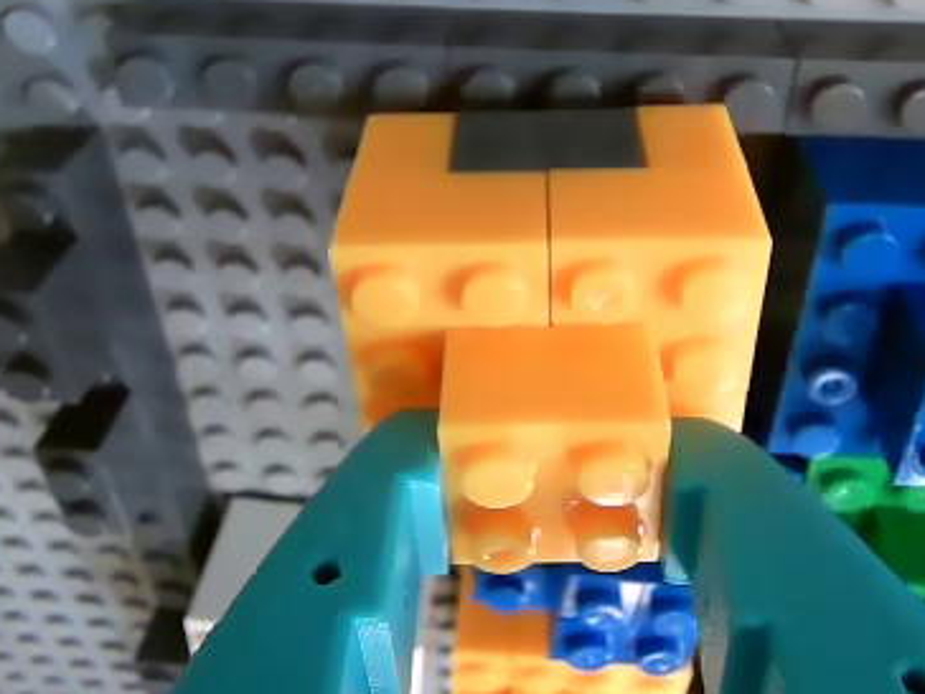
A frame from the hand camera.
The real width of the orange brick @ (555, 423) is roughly 0.6 inches.
